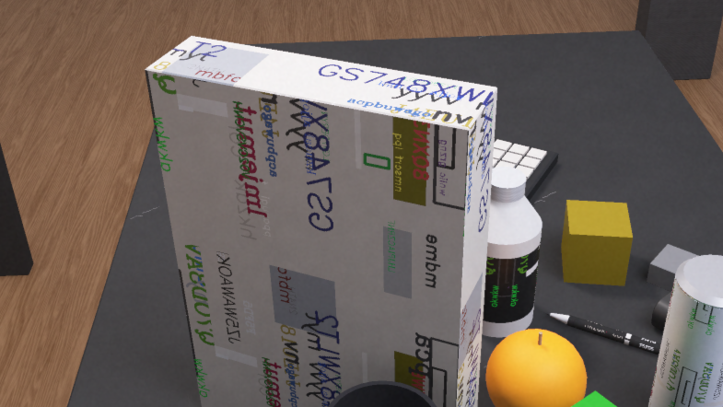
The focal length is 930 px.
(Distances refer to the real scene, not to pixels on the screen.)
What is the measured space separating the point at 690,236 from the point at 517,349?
11.51 inches

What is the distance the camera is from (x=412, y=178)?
1.634ft

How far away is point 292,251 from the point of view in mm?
564

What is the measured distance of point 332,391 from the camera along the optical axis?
2.027 ft

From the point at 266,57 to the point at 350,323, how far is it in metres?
0.170

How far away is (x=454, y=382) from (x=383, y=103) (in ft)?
0.602

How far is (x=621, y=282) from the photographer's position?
793 millimetres

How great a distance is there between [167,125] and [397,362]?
0.658 feet

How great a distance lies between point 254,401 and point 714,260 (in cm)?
32.5

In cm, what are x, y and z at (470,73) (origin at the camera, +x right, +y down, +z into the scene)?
(13.3, -15.9, 113.9)

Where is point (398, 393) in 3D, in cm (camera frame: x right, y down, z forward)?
(2.2, 11.4, 56.0)

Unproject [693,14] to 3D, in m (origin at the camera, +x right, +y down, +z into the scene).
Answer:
(0.908, -0.517, 2.546)

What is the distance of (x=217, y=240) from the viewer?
58.6 cm

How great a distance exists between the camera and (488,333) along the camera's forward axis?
746mm

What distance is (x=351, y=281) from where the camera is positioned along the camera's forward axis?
557 millimetres

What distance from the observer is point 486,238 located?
55.8 cm

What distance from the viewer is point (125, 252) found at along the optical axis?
0.852 m
